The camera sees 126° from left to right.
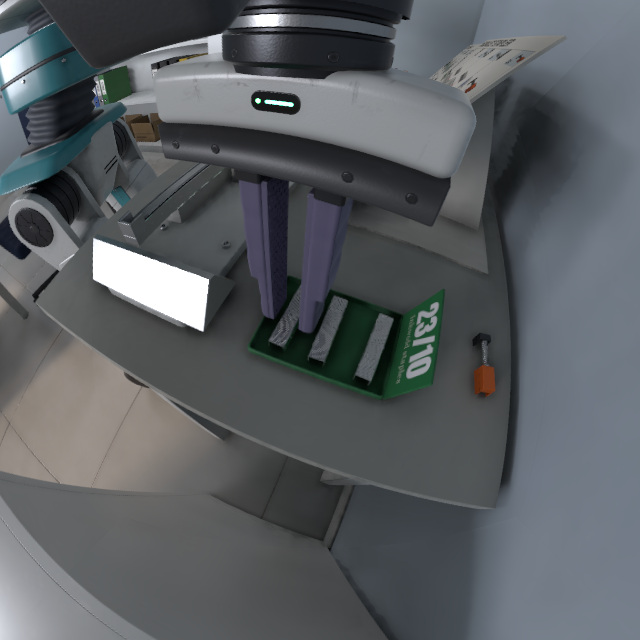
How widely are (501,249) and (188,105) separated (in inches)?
15.09

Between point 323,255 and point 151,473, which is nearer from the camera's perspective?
point 323,255

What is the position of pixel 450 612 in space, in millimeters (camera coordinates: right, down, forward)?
(114, 255, 141)

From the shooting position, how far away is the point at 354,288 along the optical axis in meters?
0.27

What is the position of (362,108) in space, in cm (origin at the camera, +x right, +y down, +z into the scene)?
(1.3, -6.5, 7.2)

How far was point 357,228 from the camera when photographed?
31.3 centimetres

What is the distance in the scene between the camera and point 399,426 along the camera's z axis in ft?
0.66

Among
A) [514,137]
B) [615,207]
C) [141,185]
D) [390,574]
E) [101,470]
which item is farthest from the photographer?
[101,470]

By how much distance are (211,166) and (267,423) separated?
0.23m

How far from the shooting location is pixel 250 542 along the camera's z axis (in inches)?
17.33

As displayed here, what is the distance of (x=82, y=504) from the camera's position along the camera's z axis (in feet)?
0.68

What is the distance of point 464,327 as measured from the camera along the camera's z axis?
0.833 ft

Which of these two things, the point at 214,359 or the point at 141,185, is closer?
the point at 214,359

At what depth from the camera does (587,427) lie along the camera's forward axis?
0.411 ft

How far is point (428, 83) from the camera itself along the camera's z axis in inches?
2.84

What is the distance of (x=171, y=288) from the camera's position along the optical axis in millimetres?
207

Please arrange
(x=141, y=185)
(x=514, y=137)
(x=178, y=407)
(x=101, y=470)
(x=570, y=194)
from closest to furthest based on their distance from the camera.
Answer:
(x=570, y=194) < (x=514, y=137) < (x=178, y=407) < (x=141, y=185) < (x=101, y=470)

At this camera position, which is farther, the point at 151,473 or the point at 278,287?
the point at 151,473

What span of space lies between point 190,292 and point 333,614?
38.8 cm

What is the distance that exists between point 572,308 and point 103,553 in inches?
18.24

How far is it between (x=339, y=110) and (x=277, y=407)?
18.3 cm

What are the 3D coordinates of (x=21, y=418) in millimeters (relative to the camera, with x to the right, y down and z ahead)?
(-1332, 440, 748)

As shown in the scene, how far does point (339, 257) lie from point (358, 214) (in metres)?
0.18
